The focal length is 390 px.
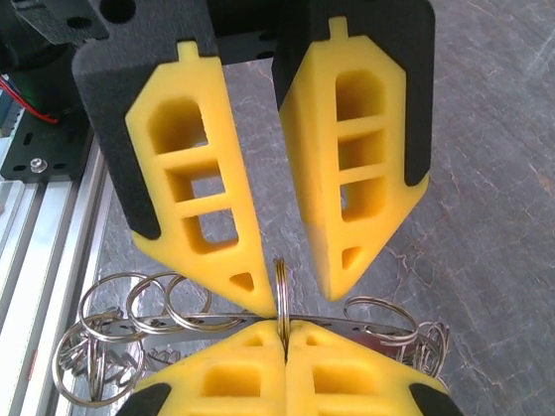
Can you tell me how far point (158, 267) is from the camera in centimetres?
30.9

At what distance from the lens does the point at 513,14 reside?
1.597 feet

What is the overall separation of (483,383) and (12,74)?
440mm

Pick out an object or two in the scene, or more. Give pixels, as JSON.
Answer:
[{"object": "keyring", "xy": [279, 278]}]

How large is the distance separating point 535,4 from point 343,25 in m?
0.590

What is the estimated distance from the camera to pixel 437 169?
35.6 cm

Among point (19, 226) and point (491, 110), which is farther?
point (491, 110)

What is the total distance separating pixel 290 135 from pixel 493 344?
0.820ft

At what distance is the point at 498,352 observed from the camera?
0.271m

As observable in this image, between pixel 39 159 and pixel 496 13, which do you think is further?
pixel 496 13

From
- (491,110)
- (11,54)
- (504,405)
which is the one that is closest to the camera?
(504,405)

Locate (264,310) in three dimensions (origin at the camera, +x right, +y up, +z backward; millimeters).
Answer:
(-3, -25, -95)

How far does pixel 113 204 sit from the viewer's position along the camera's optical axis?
1.118 feet

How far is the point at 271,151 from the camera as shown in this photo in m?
0.369

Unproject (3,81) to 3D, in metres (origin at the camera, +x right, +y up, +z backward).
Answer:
(-0.231, 0.106, -0.327)

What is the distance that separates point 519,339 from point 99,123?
0.311 m

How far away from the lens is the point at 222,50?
4.50 inches

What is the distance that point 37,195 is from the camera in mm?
348
